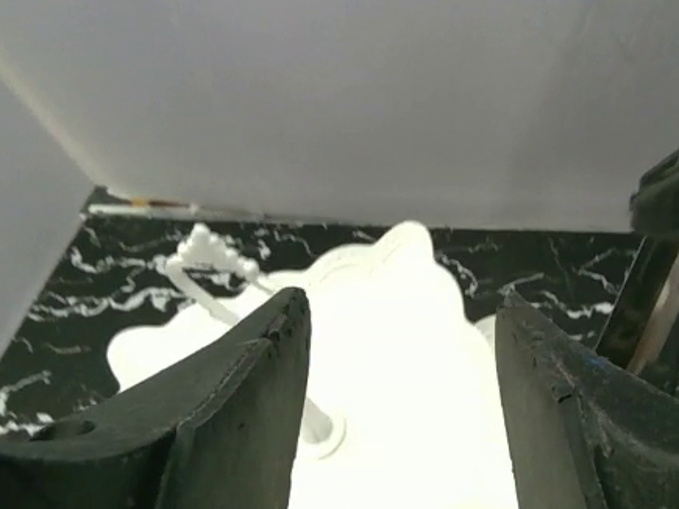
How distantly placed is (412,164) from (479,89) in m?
0.116

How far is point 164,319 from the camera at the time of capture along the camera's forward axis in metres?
0.657

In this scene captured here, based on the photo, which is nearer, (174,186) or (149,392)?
(149,392)

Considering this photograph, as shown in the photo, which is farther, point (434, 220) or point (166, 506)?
point (434, 220)

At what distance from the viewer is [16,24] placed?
2.025 feet

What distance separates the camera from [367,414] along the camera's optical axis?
253 mm

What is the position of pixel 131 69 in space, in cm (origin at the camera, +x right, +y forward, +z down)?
(-18.5, 62.2, -16.7)

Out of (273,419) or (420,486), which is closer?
(273,419)

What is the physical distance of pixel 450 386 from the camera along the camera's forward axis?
9.81 inches

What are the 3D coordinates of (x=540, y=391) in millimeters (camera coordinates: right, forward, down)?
(30, 97, 20)

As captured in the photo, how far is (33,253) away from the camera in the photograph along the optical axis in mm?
728

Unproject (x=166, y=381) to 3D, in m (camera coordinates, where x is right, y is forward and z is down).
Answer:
(-0.023, 0.097, 0.017)

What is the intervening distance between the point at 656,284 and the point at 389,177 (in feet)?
1.398

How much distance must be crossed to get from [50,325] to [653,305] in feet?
1.968

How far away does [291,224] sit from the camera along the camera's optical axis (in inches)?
27.19

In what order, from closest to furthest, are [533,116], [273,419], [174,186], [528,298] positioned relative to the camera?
[273,419]
[533,116]
[528,298]
[174,186]

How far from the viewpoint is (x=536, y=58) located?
0.483 meters

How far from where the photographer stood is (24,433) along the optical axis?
2.029ft

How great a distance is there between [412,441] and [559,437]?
0.534ft

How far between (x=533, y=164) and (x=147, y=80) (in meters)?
0.356

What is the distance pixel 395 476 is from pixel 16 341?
0.557 m

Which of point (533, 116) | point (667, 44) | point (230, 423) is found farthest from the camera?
point (533, 116)

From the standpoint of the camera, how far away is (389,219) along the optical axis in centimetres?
69.1
